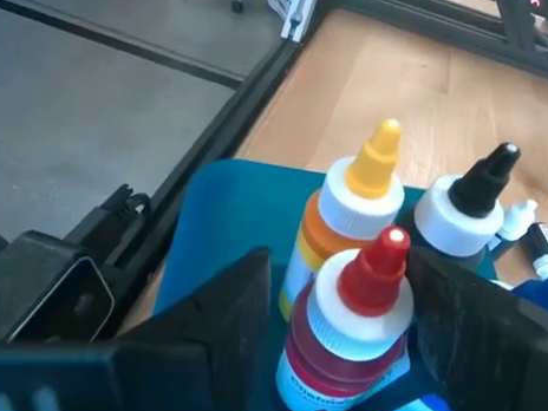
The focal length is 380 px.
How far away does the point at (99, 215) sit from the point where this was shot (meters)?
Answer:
0.167 meters
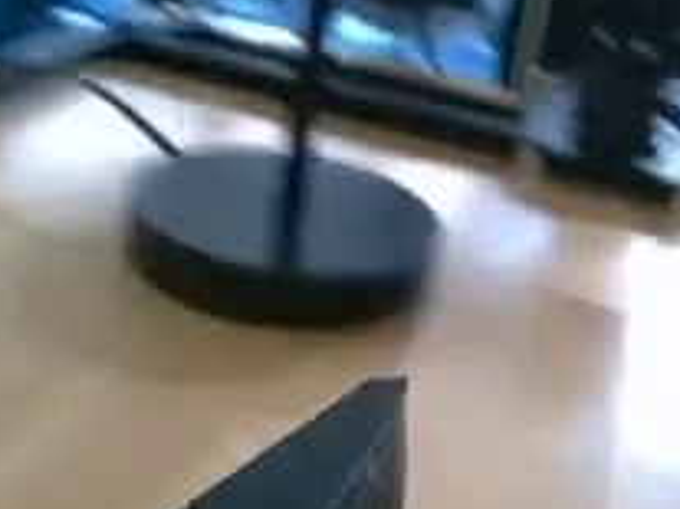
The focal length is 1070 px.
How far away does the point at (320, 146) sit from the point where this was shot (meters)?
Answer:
0.676 meters
